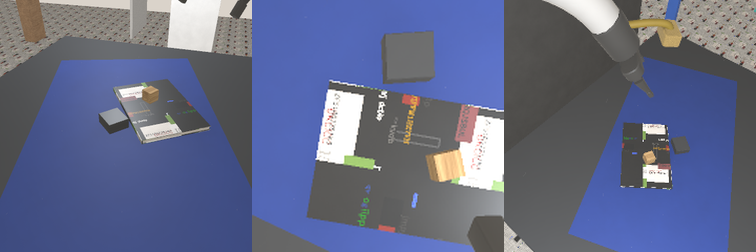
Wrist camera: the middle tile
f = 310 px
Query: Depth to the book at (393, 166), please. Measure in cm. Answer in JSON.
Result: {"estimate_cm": 31.8}
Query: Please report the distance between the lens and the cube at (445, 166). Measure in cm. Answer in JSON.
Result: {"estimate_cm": 30.0}
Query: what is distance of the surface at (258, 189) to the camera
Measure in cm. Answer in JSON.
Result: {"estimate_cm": 30.4}
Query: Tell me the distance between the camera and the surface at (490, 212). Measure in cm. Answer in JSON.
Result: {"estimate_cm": 33.0}
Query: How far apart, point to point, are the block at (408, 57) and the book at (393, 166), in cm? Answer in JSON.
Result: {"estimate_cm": 10.5}
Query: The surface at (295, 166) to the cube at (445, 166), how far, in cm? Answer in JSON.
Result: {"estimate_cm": 14.8}
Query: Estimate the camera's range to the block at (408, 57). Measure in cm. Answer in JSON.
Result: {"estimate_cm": 31.7}
